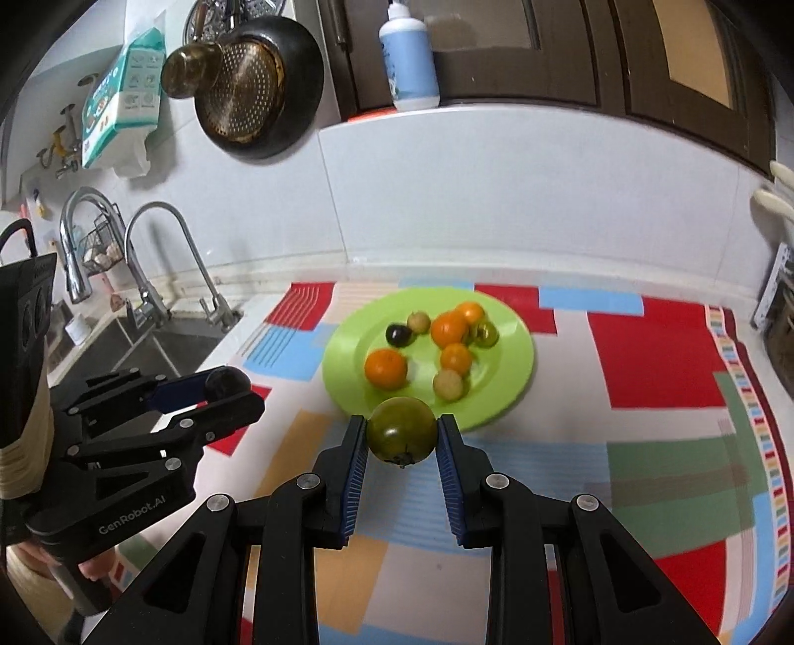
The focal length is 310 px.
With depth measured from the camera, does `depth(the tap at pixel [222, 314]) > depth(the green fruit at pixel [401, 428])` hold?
yes

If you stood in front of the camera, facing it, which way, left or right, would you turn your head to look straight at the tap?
right

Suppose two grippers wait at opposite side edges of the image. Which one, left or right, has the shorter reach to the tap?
left

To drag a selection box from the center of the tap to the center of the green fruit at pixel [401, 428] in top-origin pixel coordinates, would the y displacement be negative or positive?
positive

